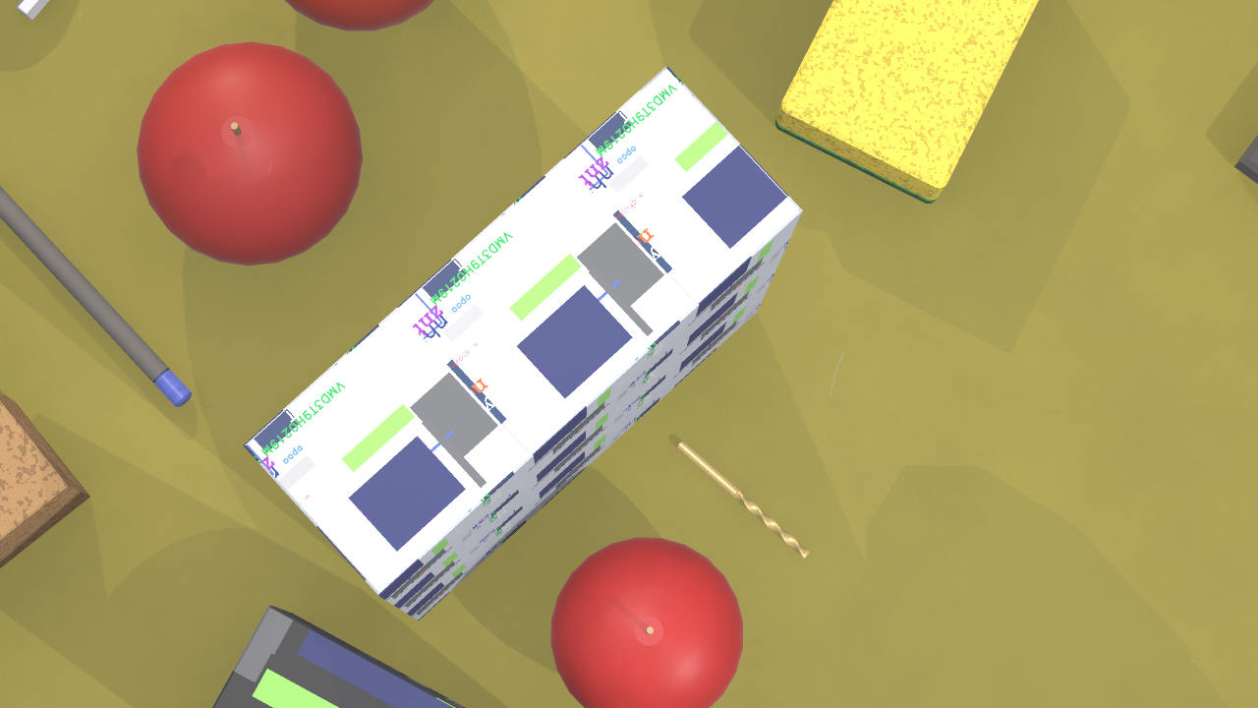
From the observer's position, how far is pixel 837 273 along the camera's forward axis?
1039mm

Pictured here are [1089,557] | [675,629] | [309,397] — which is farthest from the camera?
[1089,557]

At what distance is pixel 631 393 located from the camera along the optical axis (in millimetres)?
905

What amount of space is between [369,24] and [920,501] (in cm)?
27.2

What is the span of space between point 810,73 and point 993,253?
101 millimetres

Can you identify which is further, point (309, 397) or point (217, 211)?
point (217, 211)

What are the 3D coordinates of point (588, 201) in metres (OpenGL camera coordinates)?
(-0.012, 0.046, -0.828)

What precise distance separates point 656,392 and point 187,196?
7.14 inches

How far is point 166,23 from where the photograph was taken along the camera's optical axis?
1.046 m

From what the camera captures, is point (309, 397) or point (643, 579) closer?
point (309, 397)

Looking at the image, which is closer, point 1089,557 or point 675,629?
point 675,629

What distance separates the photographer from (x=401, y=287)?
103.5 centimetres

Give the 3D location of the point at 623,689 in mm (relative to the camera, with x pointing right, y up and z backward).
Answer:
(-2, -118, -958)

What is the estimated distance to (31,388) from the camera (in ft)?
3.369

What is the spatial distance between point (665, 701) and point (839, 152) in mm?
221

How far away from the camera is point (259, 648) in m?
0.938

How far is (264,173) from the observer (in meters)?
0.966

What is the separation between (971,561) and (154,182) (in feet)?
1.091

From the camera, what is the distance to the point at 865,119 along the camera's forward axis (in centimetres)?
101.2

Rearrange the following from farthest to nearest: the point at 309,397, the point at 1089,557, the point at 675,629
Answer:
the point at 1089,557
the point at 675,629
the point at 309,397

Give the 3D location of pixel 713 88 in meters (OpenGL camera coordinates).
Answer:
(0.032, 0.102, -1.047)

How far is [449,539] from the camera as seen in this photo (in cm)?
83.5

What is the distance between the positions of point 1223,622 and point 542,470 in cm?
29.4
